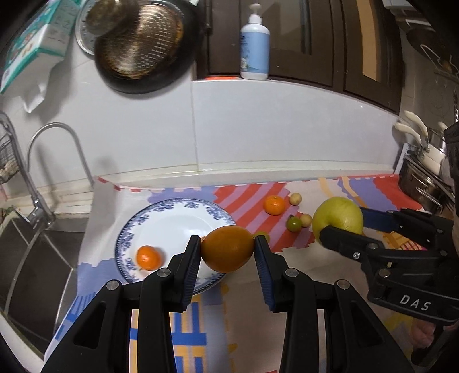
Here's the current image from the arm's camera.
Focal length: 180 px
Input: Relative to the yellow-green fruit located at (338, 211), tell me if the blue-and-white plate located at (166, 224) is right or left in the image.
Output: Left
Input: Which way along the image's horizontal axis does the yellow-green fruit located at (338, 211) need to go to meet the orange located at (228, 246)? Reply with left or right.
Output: Left
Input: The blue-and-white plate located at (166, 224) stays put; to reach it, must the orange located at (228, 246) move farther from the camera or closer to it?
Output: Farther
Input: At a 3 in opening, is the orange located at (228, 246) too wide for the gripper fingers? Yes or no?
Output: No
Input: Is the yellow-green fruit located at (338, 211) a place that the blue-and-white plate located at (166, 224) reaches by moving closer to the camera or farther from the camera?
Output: Closer
